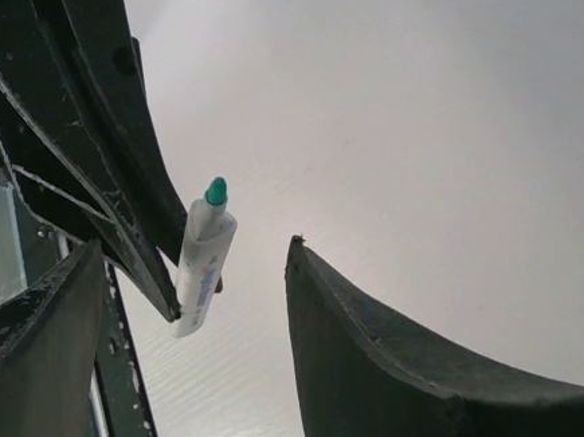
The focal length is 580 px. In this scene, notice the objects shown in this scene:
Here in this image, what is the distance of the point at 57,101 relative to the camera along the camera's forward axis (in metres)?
0.16

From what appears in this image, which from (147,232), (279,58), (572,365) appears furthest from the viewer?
(279,58)

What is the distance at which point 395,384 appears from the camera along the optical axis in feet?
0.23

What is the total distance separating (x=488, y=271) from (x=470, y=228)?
2.3cm

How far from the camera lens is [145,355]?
1.434 ft

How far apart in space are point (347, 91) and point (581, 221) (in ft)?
0.49

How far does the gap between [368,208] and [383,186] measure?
0.01 metres

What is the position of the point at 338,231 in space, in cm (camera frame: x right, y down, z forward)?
(2.6, 0.7, 35.7)

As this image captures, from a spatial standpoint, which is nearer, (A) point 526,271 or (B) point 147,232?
(B) point 147,232

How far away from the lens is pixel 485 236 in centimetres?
30.8

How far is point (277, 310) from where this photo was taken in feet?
1.23

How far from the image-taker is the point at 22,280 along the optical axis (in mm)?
552

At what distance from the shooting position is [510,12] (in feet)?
1.03

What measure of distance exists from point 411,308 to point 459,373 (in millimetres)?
252

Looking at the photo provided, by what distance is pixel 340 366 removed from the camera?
0.10 metres

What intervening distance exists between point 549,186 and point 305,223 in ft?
0.45

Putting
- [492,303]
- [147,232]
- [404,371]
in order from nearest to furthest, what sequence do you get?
[404,371], [147,232], [492,303]

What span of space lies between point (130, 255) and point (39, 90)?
58mm

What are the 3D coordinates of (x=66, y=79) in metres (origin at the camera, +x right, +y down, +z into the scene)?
(-0.067, -0.041, 0.162)

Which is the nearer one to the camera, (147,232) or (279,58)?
(147,232)

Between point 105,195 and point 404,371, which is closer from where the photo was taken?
point 404,371

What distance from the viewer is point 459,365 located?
0.08 m

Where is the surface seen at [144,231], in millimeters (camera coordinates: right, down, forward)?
(-46, 4, 174)
